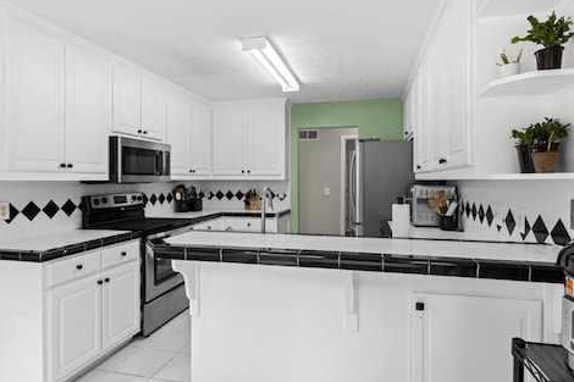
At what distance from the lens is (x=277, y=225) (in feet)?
14.5

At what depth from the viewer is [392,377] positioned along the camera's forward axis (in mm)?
1564

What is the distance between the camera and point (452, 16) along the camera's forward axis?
6.06 ft

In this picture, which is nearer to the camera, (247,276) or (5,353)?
(247,276)

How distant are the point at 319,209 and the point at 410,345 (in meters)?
3.63

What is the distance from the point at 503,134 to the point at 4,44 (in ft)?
9.21

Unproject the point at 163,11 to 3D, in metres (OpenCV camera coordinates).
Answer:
(-0.77, -1.12, 2.22)

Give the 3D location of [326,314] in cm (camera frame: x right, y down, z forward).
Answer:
(19, 57, 163)

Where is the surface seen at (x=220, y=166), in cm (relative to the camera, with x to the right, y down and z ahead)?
(-87, -33, 472)

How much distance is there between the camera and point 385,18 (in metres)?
2.25

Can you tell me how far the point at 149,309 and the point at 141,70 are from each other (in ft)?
7.16

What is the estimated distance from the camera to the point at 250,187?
5000 millimetres

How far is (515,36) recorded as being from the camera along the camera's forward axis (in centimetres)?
149

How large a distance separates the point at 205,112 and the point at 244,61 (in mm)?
1621

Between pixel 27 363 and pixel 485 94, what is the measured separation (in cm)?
289

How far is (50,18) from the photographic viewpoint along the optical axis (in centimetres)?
236

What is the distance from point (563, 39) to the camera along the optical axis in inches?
48.8

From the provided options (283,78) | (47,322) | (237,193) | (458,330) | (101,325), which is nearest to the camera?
(458,330)

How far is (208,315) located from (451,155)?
5.18 feet

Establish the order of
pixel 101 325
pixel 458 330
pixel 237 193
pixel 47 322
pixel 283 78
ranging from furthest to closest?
pixel 237 193 → pixel 283 78 → pixel 101 325 → pixel 47 322 → pixel 458 330

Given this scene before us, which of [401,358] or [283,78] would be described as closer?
[401,358]

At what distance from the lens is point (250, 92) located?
4.20 m

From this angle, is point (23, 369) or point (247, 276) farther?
point (23, 369)
